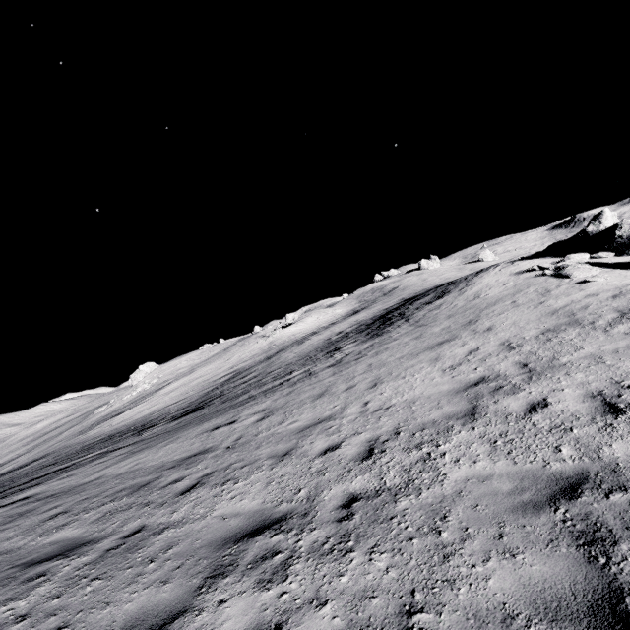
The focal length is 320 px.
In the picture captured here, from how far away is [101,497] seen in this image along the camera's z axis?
8.33m

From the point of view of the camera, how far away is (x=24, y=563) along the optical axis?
5.73 metres

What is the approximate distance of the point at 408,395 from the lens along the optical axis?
8.50 meters

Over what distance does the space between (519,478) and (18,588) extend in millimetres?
7621

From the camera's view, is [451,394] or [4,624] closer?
[4,624]

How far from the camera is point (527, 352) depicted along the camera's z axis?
8.52m

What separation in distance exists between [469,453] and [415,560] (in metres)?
2.34

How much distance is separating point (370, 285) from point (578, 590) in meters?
69.4

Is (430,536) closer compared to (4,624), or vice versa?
(430,536)

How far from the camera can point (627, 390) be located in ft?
18.1

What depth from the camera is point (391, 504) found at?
4488 mm

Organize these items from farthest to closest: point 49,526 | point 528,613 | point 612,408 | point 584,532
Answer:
point 49,526 > point 612,408 > point 584,532 > point 528,613

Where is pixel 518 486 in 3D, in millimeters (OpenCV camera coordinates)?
(2652, 2241, 4109)

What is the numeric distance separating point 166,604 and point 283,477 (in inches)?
110

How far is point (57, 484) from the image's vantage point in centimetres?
1175

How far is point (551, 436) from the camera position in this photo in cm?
494

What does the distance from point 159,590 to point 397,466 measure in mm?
3754

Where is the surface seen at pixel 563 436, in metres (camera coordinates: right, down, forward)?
(3.83, 1.88, 4.86)

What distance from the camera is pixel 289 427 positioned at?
918 cm

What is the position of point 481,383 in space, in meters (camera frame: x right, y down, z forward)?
(4.10, 1.68, 7.73)

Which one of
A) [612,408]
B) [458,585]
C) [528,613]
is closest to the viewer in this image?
[528,613]

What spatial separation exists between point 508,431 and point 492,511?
2035 millimetres

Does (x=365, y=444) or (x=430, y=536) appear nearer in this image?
(x=430, y=536)
